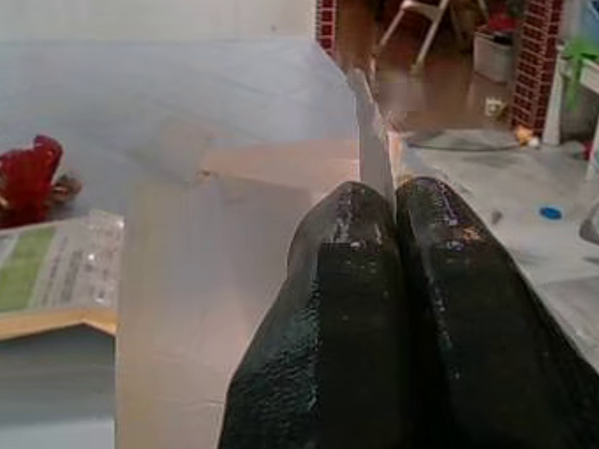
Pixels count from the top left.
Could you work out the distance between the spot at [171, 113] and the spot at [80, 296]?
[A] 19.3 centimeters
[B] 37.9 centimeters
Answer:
[B] 37.9 centimeters
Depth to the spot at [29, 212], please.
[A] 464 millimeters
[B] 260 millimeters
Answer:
[A] 464 millimeters
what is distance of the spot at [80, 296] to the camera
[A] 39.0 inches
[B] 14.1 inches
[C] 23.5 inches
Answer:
[B] 14.1 inches
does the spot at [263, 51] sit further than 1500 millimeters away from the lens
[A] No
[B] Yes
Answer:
[A] No
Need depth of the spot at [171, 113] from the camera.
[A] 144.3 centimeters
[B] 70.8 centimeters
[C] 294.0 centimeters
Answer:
[B] 70.8 centimeters
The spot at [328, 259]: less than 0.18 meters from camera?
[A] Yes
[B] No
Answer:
[A] Yes
